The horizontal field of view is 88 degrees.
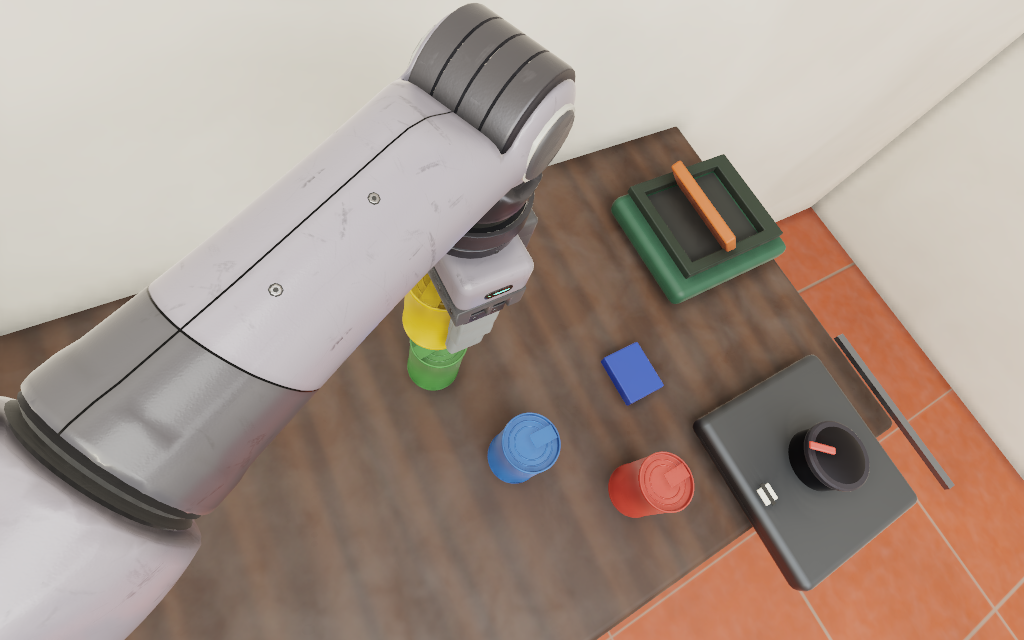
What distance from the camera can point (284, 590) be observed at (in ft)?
1.539

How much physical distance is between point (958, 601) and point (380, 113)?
195.9cm

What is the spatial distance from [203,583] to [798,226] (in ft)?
6.503

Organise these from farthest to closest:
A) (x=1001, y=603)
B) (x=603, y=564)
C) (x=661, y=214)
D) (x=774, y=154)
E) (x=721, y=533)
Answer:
(x=1001, y=603)
(x=774, y=154)
(x=661, y=214)
(x=721, y=533)
(x=603, y=564)

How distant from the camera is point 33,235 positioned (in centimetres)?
42.1

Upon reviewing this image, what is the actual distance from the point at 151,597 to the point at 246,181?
16.11 inches

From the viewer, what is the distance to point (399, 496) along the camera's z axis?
519mm

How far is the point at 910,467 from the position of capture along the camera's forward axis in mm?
1573

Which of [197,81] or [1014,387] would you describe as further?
[1014,387]

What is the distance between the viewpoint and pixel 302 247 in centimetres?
16.8

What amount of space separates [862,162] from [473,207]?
191.2 cm

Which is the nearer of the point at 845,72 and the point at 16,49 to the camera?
the point at 16,49

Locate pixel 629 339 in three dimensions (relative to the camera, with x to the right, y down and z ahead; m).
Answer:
(0.143, 0.024, 0.643)

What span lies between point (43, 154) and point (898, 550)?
1919 mm

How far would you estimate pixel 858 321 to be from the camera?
175.4 centimetres

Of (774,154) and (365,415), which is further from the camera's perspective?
(774,154)

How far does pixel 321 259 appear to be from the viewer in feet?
0.555

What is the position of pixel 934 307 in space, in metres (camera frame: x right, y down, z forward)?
(1.340, -0.040, 1.681)

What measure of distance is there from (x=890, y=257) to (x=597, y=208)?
5.019 ft

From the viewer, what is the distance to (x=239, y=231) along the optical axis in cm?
16.9

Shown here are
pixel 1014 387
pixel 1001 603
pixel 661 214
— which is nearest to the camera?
pixel 661 214

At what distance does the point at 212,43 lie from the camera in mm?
356

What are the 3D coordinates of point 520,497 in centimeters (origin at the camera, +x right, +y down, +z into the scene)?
(0.9, 18.2, 54.3)
